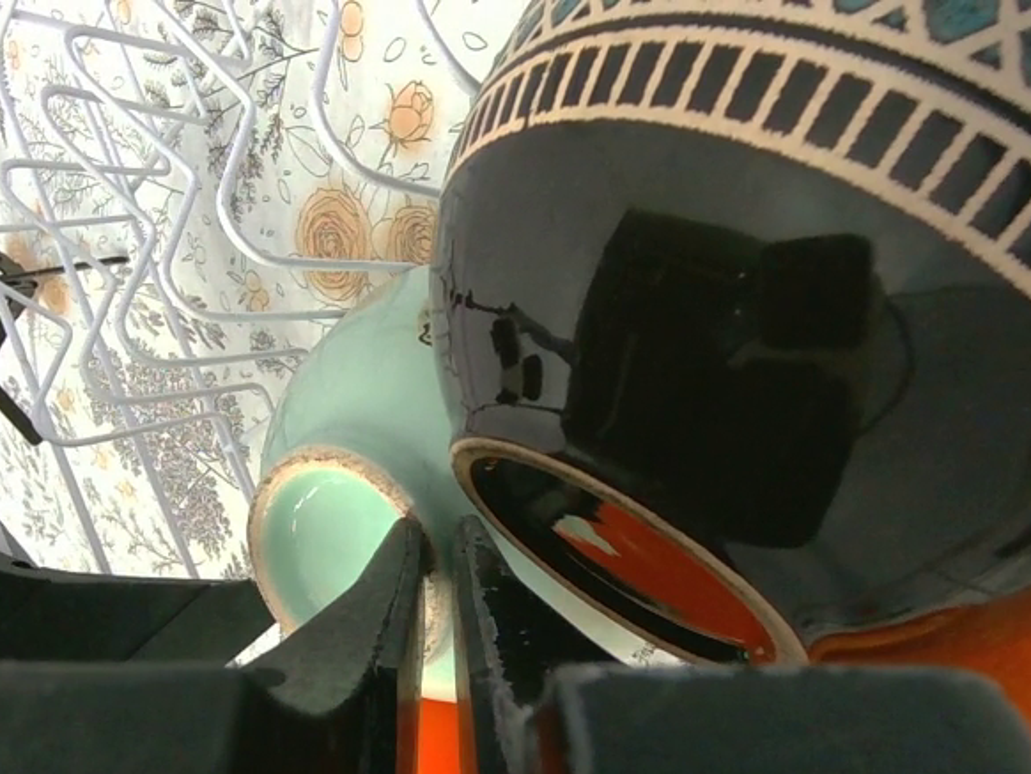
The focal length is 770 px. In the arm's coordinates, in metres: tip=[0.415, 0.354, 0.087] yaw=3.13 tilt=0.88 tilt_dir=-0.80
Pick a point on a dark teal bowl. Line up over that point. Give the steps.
Dark teal bowl: pixel (821, 355)
Where the gripper would land: (641, 430)
Error right in the image ~ 0.071 m
Error up in the image ~ 0.048 m
Image right, in the arm's axes = (cos(yaw), sin(yaw)) = (cos(3.13), sin(3.13)) = (-1.000, 0.012)
Image up, in the arm's axes = (-sin(yaw), cos(yaw)) = (-0.012, -1.000)
Move = error right * image right + error up * image up = 0.071 * (-1.000, 0.012) + 0.048 * (-0.012, -1.000) = (-0.072, -0.047) m
New position = tip + move = (0.415, 0.354) + (-0.072, -0.047) = (0.343, 0.307) m
Distance to move = sqrt((-0.072)**2 + (-0.047)**2) = 0.086 m
Already lined up (within 0.02 m)? 0.086 >= 0.02, so no
